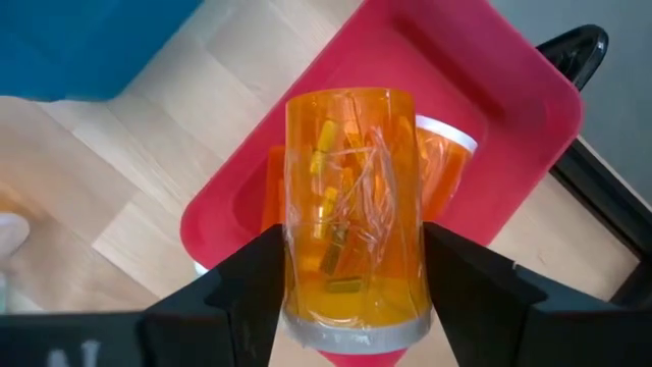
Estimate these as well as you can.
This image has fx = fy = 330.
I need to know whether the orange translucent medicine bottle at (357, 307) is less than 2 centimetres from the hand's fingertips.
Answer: No
